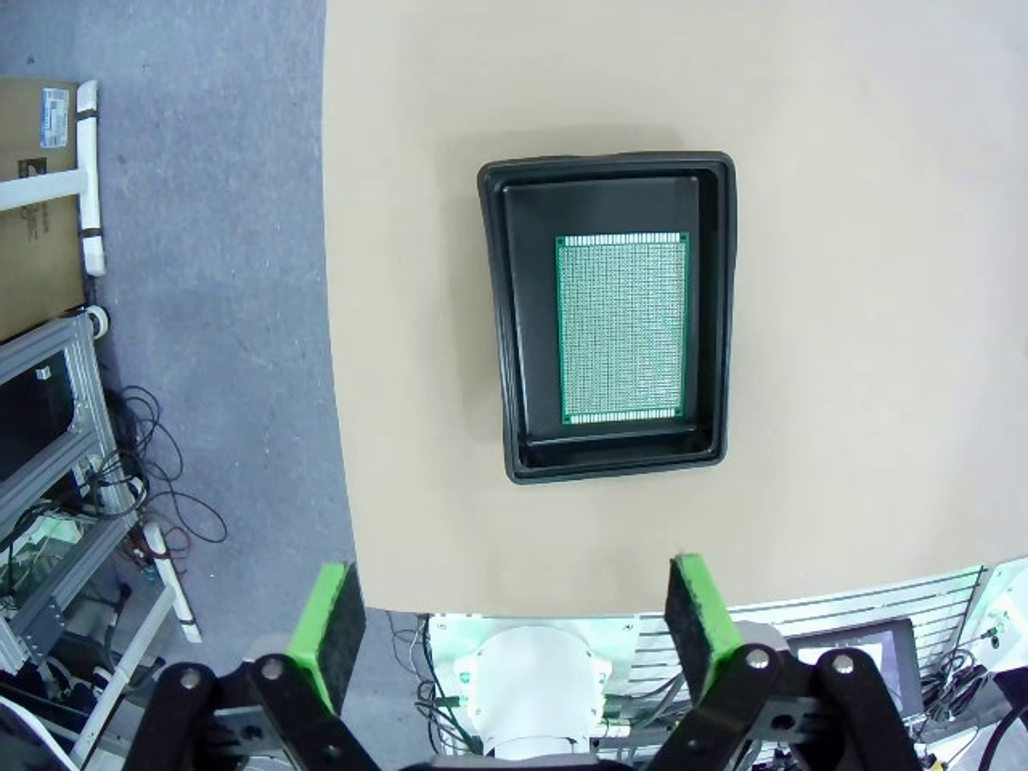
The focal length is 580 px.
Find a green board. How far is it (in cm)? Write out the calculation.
Location: (622, 285)
Endpoints: (560, 330), (687, 325)
Apparent size = √((687 − 560)² + (330 − 325)²) = 127 px
Real size ≈ 8.0 cm
Distance = focal length × real size / apparent size = 580 × 8.0 / 127 = 36.5 cm
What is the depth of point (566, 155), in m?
0.311
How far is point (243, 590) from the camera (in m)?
1.603
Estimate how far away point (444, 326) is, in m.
0.351
